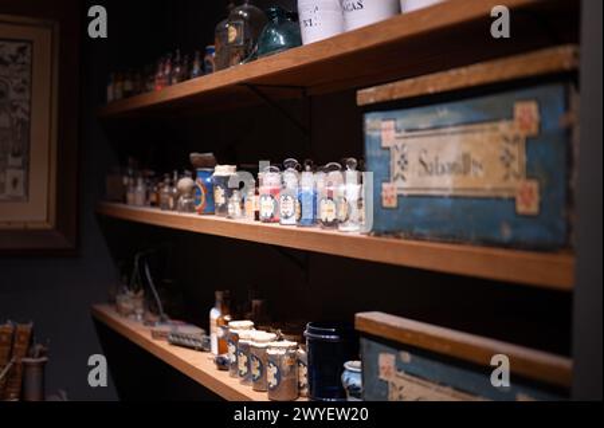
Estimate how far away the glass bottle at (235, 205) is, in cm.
212.7
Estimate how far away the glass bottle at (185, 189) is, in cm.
256.2
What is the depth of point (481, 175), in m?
1.113
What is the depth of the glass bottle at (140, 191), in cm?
309.4
